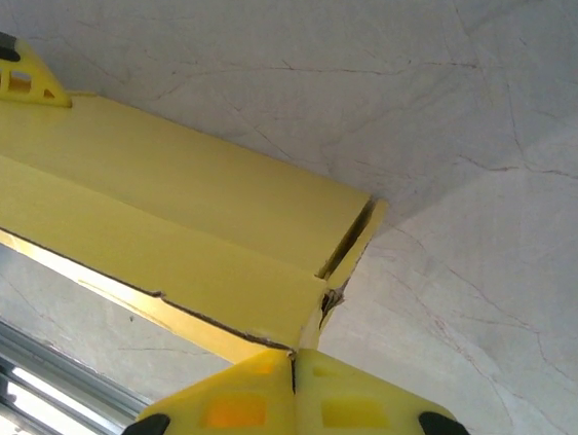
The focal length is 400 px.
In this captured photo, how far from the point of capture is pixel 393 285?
0.232 meters

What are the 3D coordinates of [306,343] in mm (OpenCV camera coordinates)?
(4, 31, 98)

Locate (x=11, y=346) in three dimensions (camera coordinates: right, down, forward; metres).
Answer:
(-0.234, 0.108, 0.336)

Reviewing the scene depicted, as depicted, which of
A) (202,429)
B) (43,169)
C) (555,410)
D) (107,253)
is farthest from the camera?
(555,410)

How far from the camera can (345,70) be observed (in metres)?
0.221

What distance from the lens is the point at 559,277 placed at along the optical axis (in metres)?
0.206

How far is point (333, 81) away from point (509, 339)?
17.1 centimetres

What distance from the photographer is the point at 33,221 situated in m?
0.112

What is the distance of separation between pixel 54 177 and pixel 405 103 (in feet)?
0.552

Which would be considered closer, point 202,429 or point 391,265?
point 202,429

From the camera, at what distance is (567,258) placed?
20.3 centimetres

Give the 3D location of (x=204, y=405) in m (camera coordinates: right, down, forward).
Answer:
(-0.014, 0.032, 0.068)

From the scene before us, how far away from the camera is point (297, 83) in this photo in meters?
0.229

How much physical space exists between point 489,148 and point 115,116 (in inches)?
8.08

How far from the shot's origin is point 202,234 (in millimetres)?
124

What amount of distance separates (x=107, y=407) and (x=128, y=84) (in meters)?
0.245

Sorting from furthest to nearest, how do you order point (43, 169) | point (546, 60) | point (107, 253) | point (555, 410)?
point (555, 410)
point (546, 60)
point (43, 169)
point (107, 253)

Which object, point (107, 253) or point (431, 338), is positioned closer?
point (107, 253)

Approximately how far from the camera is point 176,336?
283 mm

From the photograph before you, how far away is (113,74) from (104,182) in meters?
0.155

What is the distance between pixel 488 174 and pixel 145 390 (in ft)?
0.903

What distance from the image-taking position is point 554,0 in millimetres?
187

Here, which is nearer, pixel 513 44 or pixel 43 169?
pixel 43 169
